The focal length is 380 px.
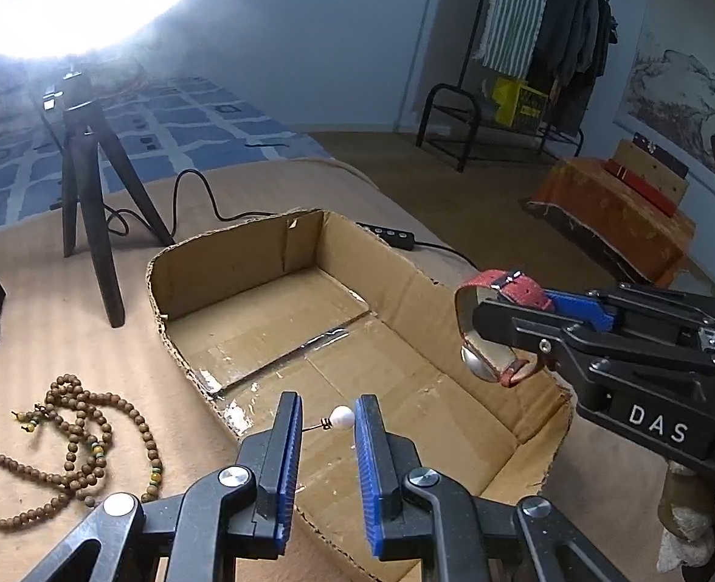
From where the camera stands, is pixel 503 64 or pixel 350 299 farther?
pixel 503 64

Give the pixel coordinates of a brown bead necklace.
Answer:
(81, 456)

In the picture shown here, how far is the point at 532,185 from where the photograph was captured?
6.077 feet

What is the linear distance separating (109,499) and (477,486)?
8.53 inches

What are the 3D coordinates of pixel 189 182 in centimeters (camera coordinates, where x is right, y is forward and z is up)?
(-22.0, 45.0, 14.7)

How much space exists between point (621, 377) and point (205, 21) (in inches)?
63.94

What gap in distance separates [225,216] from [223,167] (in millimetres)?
171

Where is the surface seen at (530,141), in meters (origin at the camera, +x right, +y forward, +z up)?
(1.386, 2.585, 1.186)

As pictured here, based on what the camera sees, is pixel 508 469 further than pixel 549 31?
No

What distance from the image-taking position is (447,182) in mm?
1548

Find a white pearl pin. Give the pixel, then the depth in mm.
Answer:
(341, 416), 131 mm

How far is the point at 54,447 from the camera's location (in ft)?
0.540

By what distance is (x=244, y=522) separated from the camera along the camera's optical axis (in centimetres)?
6.4

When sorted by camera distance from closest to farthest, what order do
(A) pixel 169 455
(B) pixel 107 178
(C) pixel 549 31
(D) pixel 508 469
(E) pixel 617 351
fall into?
1. (E) pixel 617 351
2. (A) pixel 169 455
3. (D) pixel 508 469
4. (B) pixel 107 178
5. (C) pixel 549 31

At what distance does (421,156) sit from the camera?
69.58 inches

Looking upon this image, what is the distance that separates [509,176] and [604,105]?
5.217 feet

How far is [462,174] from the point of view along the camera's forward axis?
167.5 centimetres

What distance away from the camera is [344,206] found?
18.65 inches

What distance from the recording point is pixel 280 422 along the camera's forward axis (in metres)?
0.098
